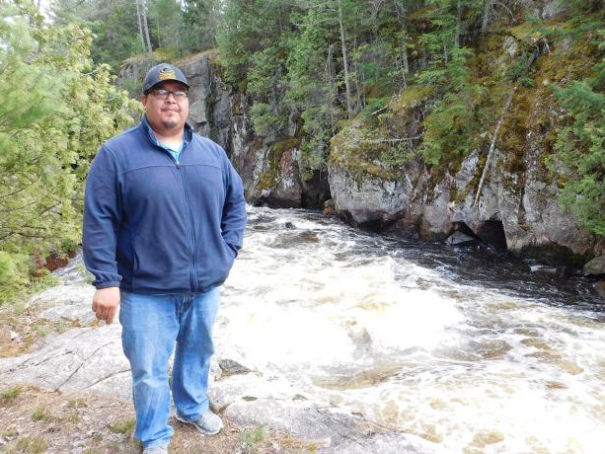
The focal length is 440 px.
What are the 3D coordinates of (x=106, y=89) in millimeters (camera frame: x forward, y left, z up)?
(8410, 3583, 2527)

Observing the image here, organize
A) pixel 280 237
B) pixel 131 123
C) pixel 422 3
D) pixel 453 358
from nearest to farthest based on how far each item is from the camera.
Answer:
1. pixel 453 358
2. pixel 131 123
3. pixel 280 237
4. pixel 422 3

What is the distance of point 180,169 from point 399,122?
1459 cm

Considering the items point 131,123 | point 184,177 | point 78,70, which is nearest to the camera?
point 184,177

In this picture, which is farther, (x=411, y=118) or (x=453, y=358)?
(x=411, y=118)

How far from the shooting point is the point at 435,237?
14486 mm

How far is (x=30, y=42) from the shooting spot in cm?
469

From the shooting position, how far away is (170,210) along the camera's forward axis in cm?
281

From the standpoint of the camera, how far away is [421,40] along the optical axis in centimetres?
1625

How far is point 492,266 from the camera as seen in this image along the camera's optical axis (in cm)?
1155

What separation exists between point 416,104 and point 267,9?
45.7ft

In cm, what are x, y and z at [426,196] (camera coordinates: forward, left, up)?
(1488, -426, 103)

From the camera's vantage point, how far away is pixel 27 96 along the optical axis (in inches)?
163

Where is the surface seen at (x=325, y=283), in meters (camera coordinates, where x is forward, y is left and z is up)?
(10.38, -0.54, -1.33)

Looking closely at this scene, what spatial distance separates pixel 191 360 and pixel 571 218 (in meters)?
10.6

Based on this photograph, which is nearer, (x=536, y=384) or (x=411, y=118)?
(x=536, y=384)

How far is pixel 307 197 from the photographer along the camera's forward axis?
22.7 metres

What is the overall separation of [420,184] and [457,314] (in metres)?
7.70

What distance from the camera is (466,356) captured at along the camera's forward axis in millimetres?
6642

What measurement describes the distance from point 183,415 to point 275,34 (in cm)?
2660

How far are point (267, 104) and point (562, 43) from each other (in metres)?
17.1

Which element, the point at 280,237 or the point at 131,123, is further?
the point at 280,237

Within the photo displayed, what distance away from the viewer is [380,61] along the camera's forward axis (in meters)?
19.2
